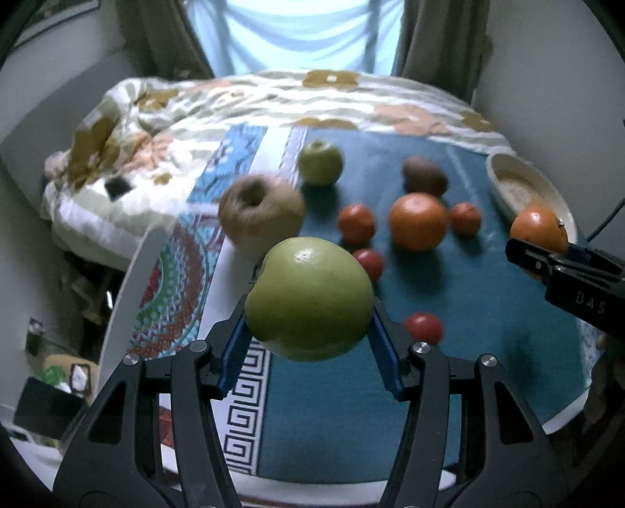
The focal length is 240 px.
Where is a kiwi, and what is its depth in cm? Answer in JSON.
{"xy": [422, 173], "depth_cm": 24.4}
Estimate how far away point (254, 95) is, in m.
0.841
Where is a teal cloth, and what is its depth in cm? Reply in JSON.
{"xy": [333, 426], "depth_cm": 13.2}
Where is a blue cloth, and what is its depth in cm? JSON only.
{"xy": [250, 50], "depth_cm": 112.7}
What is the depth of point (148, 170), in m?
0.609
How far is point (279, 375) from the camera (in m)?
0.156
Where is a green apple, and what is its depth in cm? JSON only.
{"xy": [309, 306], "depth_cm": 7.3}
